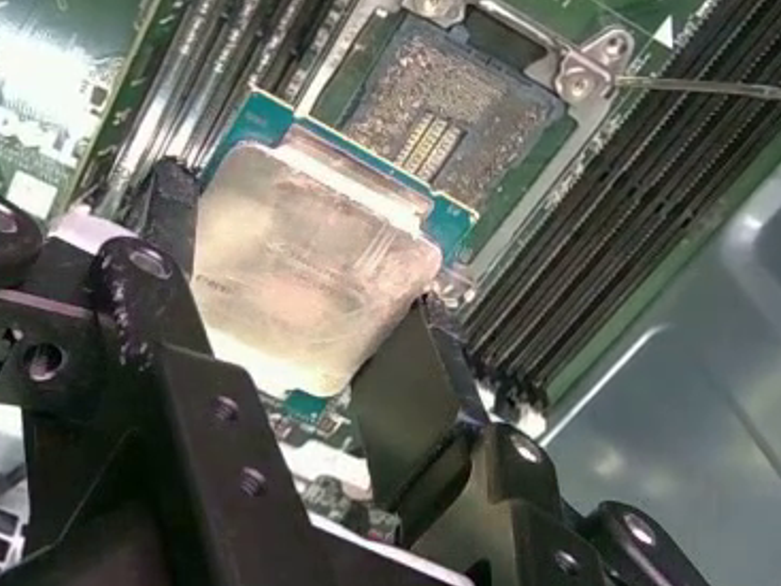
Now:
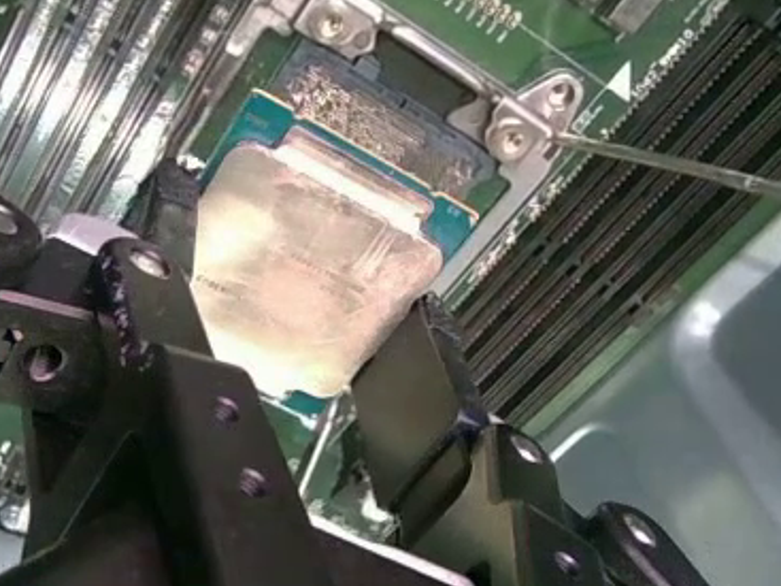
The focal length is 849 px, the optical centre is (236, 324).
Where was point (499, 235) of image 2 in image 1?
[569, 167]
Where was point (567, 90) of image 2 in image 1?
[620, 42]
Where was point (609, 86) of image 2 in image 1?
[655, 36]
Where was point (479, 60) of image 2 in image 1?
[548, 22]
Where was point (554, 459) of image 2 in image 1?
[625, 360]
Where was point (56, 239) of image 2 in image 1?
on the gripper
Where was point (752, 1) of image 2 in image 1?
out of view
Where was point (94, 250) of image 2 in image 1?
on the gripper
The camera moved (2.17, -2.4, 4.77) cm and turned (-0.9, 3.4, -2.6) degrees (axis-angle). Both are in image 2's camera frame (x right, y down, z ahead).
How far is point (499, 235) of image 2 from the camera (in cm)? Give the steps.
Same point in image 1: (569, 167)
Lens distortion: small
With the camera's turn undone = (569, 167) rotated by (0.9, -3.4, 2.6) degrees = (520, 171)
Shift in y = 171 - 235 = -64 px
Pixels from centre = 171 - 324 = -153 px
Depth = (focal length * move down - pixels from centre * move ahead) / shift = (849 * (-2.4) - (-153) * 4.77) / (-64) = (-2037.6 - (-729.81)) / (-64) = -1307.79 / (-64) = 20.4 cm
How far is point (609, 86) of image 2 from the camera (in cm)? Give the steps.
Same point in image 1: (655, 36)
Lens distortion: small
With the camera's turn undone = (655, 36) rotated by (0.9, -3.4, 2.6) degrees = (609, 47)
Shift in y = 47 - 86 = -39 px
Pixels from centre = 47 - 324 = -277 px
Depth = (focal length * move down - pixels from centre * move ahead) / shift = (849 * (-2.4) - (-277) * 4.77) / (-39) = (-2037.6 - (-1321.29)) / (-39) = -716.31 / (-39) = 18.4 cm
